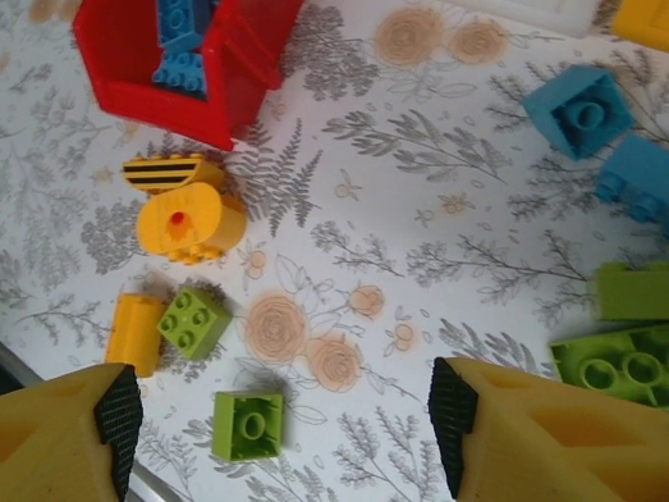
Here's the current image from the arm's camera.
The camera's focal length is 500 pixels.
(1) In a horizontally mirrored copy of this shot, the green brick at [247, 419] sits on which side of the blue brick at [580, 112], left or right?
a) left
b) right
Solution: b)
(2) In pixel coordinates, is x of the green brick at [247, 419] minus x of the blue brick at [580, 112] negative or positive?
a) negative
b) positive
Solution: a)
